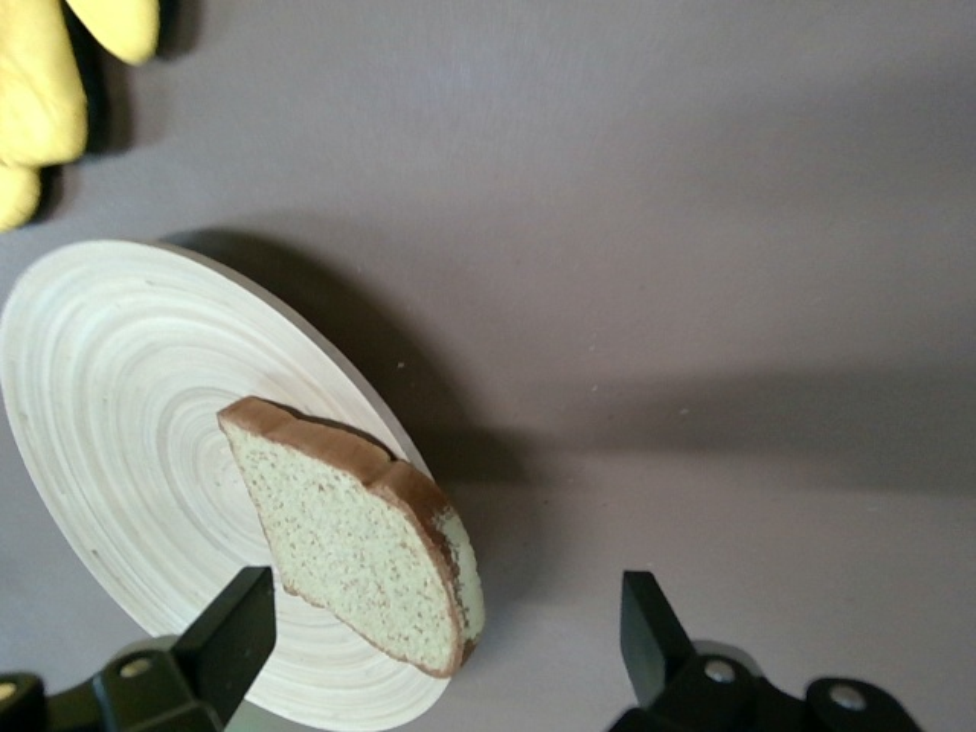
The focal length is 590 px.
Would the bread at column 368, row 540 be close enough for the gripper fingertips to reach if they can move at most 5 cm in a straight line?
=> No.
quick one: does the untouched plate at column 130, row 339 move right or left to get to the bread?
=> Right.
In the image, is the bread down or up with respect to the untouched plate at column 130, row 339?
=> Down.
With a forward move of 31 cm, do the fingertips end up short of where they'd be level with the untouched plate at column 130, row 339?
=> No.
